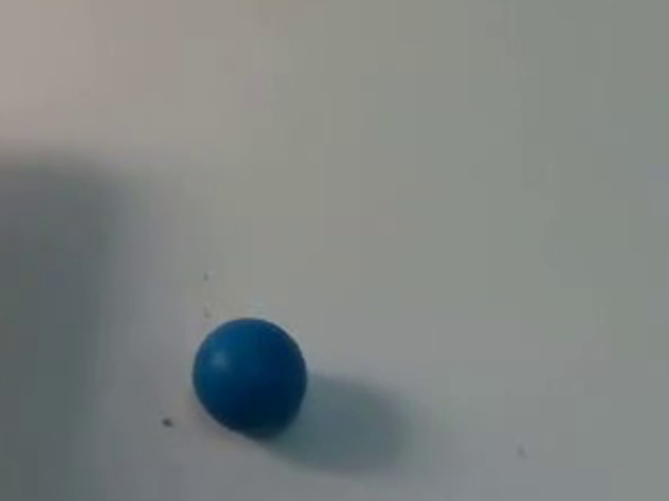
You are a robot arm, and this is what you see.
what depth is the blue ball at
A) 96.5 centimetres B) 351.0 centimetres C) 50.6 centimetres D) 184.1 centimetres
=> C
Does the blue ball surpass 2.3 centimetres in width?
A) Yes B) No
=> A
